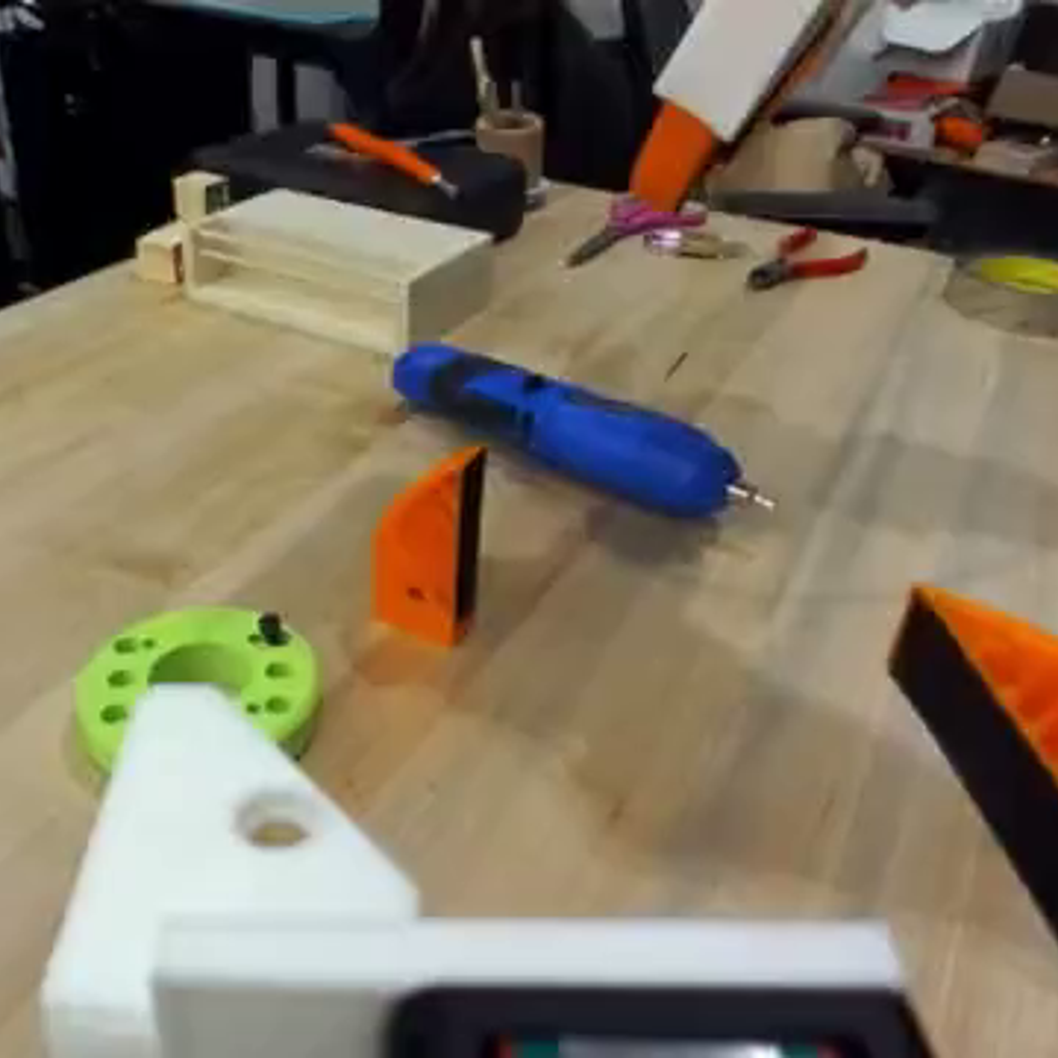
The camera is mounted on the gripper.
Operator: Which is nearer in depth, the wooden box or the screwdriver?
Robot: the screwdriver
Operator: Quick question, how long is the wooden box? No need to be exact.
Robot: about 0.21 m
